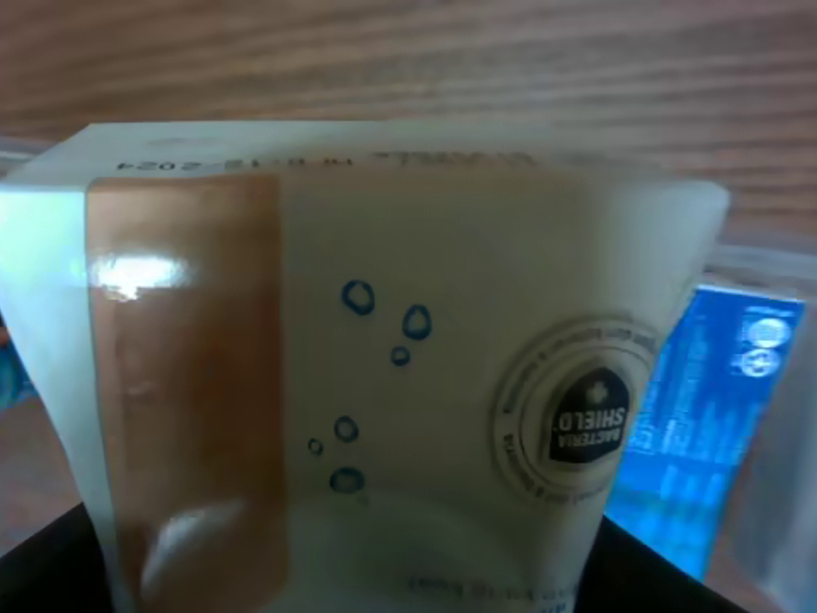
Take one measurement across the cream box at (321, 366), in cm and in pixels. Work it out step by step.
True size ≈ 7.6 cm
Edge pixels: (26, 366), (652, 366)
Apparent size = 652 - 26 = 626 px
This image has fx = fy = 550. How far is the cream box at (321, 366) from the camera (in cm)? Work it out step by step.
Depth = focal length * true size / apparent size = 550 * 7.6 / 626 = 6.7 cm
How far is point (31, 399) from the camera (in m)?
0.282
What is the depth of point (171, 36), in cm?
24.5
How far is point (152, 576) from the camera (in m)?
0.074
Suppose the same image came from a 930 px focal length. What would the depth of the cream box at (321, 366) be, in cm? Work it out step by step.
Depth = focal length * true size / apparent size = 930 * 7.6 / 626 = 11.3 cm
